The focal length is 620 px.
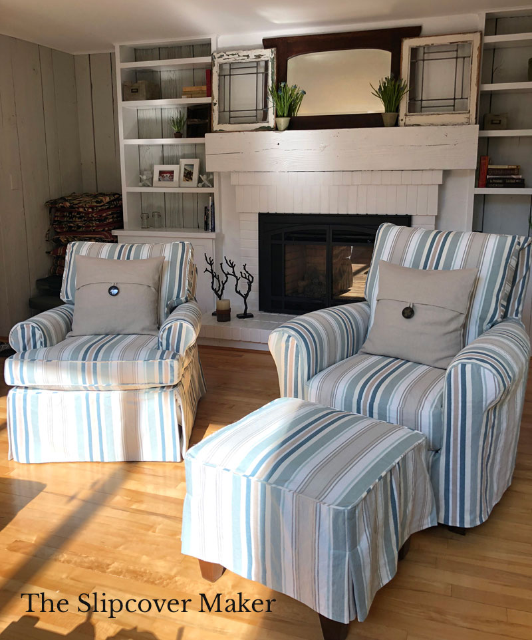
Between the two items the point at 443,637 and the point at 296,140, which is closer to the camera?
the point at 443,637

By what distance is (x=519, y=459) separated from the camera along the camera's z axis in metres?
2.68

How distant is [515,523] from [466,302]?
821 mm

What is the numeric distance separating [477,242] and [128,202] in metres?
3.14

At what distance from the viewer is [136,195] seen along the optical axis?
5.05m

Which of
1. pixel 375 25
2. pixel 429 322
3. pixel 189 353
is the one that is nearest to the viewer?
pixel 429 322

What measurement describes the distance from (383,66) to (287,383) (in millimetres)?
2754

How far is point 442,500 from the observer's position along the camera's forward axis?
6.93 ft

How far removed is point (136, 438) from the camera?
2.64m

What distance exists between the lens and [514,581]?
6.20 ft

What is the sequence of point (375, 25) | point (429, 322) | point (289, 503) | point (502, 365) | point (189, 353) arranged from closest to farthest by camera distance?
1. point (289, 503)
2. point (502, 365)
3. point (429, 322)
4. point (189, 353)
5. point (375, 25)

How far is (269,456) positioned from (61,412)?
1.22 metres

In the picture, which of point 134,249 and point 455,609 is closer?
point 455,609

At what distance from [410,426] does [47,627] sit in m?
1.26

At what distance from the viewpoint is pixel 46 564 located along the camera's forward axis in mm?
1985

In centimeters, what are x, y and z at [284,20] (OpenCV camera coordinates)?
(12, -193, 402)

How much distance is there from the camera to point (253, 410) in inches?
126

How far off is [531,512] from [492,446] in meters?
0.38

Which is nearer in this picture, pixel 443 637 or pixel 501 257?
pixel 443 637

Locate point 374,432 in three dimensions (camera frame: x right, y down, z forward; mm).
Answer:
(332, 344, 1916)

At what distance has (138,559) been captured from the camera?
2.01m

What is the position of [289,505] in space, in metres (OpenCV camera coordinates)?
(0.06, 0.48, 1.63)

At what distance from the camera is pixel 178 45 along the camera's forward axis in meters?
4.78
